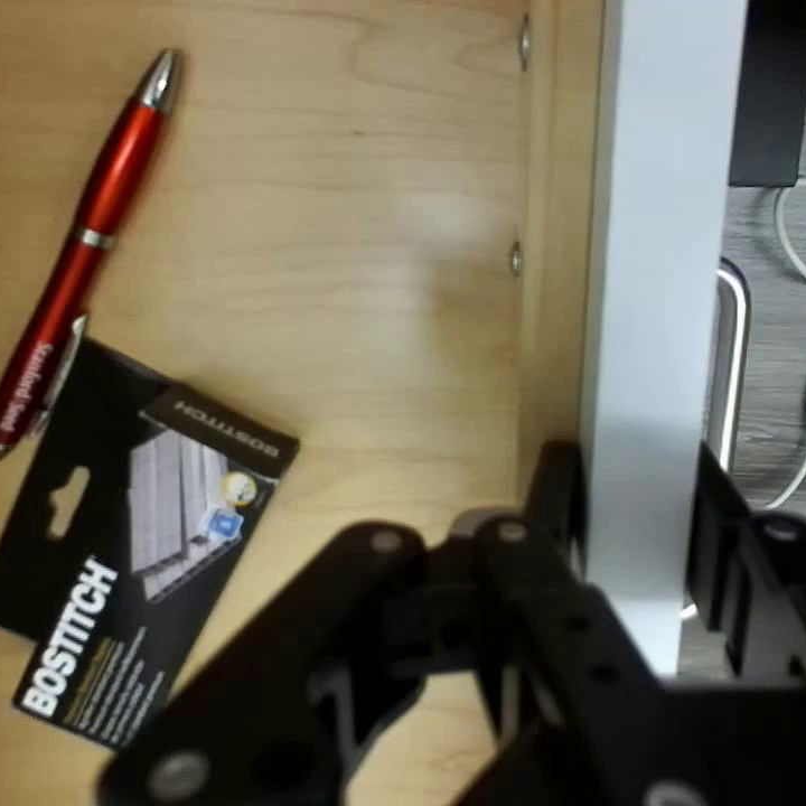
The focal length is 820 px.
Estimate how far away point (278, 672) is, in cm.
9.5
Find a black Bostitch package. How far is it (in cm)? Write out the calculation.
Location: (103, 591)
Opposite edges: (13, 505), (214, 602)
Apparent size = √((214 - 13)² + (602 - 505)²) = 223 px
Physical size ≈ 7.2 cm
Depth = focal length × physical size / apparent size = 820 × 7.2 / 223 = 26.5 cm
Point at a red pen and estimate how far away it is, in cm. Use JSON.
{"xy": [34, 378], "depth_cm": 24.8}
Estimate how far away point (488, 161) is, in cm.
23.1
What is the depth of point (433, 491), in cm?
26.1
